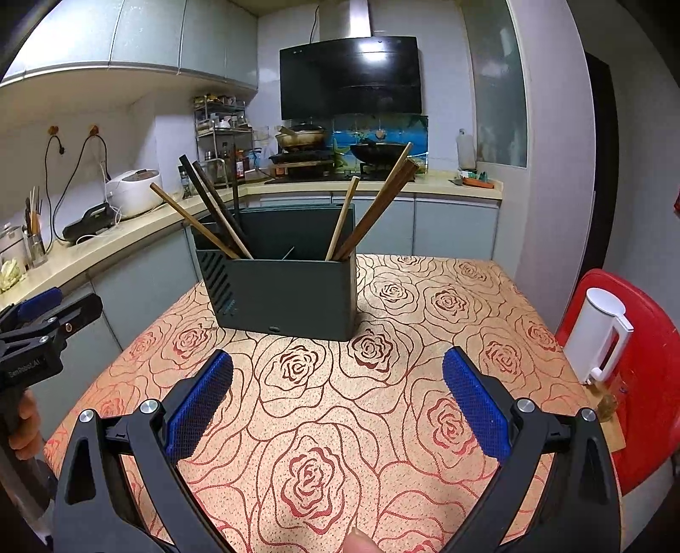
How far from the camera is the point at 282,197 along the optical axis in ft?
3.858

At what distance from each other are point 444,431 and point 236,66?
1.871 m

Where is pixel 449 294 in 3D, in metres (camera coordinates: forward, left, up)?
(0.422, -0.193, -0.026)

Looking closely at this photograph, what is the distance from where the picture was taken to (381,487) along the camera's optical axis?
16.1 cm

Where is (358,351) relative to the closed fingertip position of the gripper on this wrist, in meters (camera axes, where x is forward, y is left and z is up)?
(0.188, -0.024, -0.053)

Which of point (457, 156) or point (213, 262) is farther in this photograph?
point (457, 156)

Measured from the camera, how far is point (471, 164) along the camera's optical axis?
1.256 metres

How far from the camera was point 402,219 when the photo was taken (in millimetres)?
1086

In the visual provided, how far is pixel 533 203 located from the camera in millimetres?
664

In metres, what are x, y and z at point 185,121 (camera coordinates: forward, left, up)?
(1.085, 0.857, 0.884)

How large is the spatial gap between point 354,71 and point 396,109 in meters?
0.338

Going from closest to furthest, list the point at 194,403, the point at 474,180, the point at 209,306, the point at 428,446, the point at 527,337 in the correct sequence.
1. the point at 194,403
2. the point at 428,446
3. the point at 527,337
4. the point at 209,306
5. the point at 474,180

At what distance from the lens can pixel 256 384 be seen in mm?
271

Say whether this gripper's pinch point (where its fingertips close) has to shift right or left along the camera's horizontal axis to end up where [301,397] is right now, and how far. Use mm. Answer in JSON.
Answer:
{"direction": "left", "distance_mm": 39}

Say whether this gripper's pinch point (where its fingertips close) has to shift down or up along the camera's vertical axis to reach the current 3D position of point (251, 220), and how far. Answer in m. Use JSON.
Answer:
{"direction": "up", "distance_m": 0.114}

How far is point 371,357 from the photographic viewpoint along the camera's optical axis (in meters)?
0.305

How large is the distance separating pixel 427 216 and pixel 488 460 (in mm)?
1017

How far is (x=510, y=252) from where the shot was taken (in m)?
0.854

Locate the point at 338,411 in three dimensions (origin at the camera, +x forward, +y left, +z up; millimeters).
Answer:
(237, -1, -131)

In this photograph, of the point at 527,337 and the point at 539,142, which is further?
the point at 539,142

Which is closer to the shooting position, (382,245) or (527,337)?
(527,337)

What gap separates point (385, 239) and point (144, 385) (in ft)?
3.465

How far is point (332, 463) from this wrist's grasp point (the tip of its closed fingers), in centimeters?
13.4

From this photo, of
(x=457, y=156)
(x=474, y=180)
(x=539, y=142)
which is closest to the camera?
(x=539, y=142)

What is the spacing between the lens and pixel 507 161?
2.773 feet

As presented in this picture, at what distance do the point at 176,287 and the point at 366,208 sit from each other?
0.833 m

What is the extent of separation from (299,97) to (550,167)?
137.8cm
